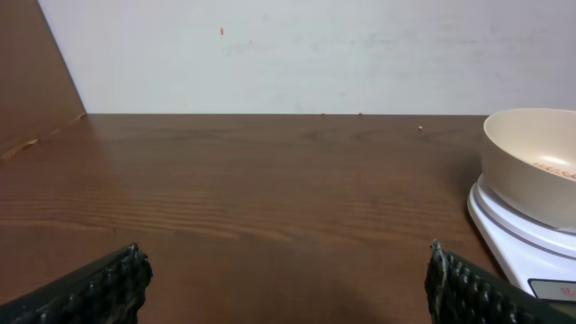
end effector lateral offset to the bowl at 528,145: right 28.8 cm
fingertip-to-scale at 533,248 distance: 28.5 cm
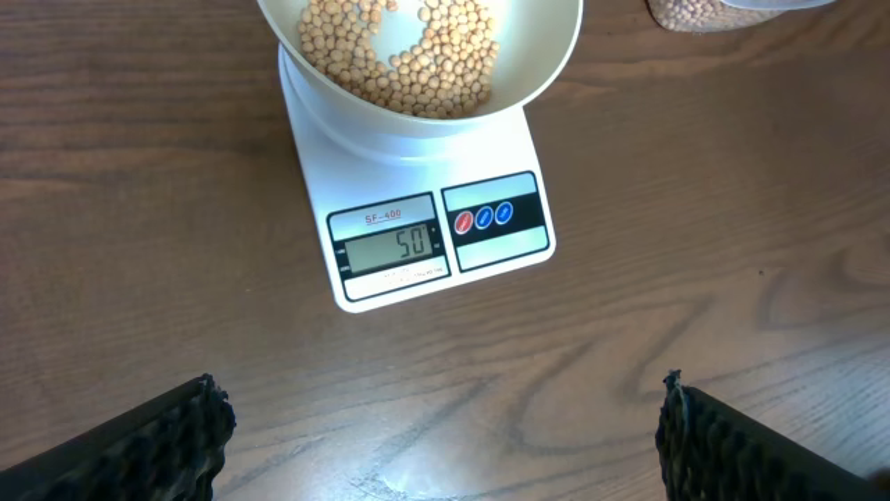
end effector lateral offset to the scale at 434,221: left 0.8 cm
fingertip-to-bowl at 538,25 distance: 23.3 cm
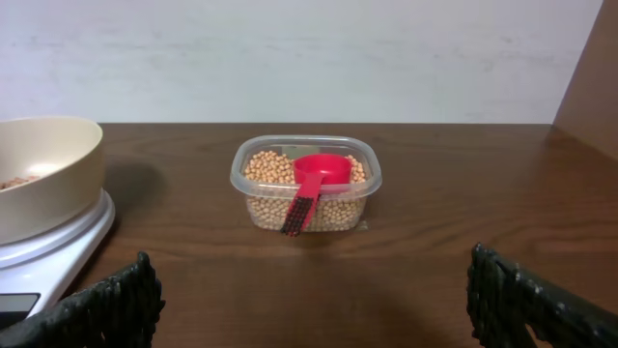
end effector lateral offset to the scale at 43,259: left 23.5 cm
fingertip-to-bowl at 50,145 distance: 39.8 cm
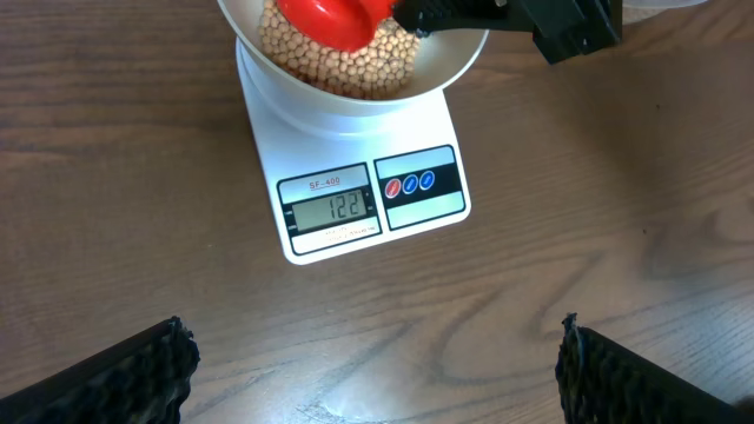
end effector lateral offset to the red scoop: left 2.5 cm
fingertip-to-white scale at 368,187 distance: 19.8 cm
